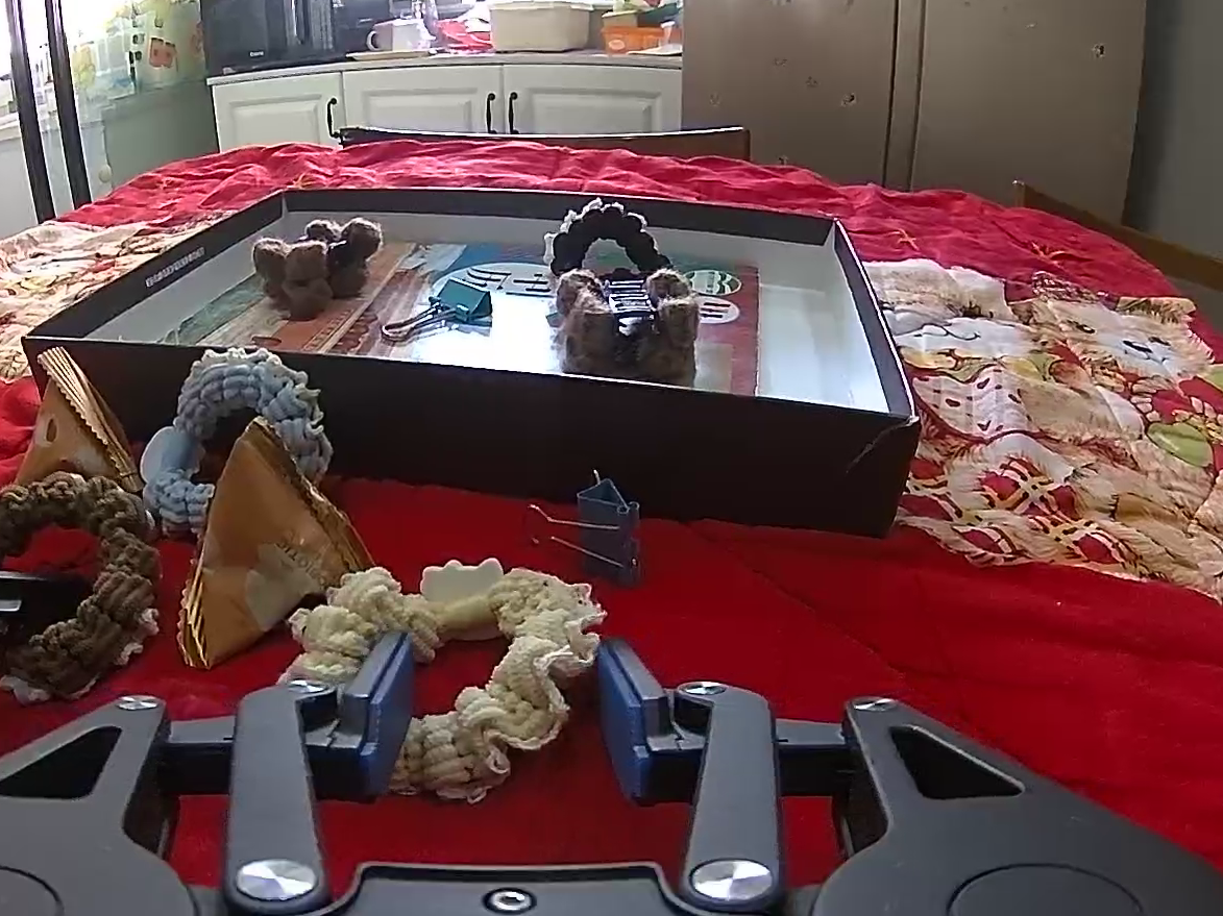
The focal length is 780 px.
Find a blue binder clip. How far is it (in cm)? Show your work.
Pixel: (606, 528)
Edges: (578, 553), (616, 487)
Span in pixels = sqrt((616 - 578)^2 + (553 - 487)^2) = 76 px
True span: about 2.0 cm
Depth = focal length * true span / span in pixels = 780 * 2.0 / 76 = 20.5 cm
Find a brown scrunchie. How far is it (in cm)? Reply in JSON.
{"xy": [106, 585], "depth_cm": 17.6}
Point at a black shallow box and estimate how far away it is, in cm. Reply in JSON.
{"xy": [616, 455], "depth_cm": 21.7}
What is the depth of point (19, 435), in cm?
28.1
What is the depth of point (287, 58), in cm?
188.1
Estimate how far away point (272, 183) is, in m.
0.614
